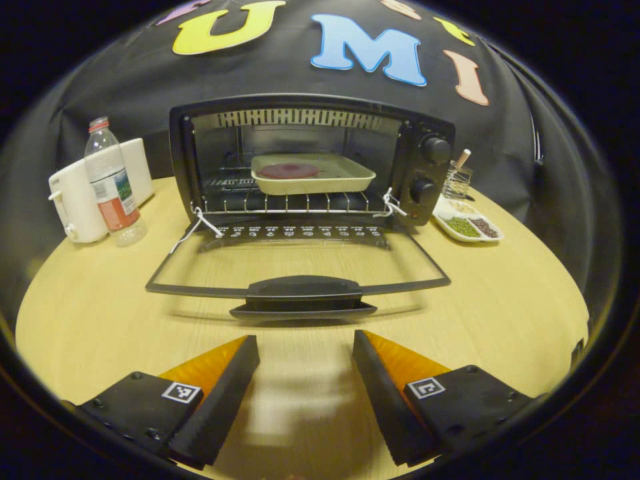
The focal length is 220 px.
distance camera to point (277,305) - 16.1 cm
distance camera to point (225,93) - 38.5 cm
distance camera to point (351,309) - 16.8 cm
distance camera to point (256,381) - 12.8 cm
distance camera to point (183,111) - 15.8 cm
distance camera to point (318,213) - 27.7 cm
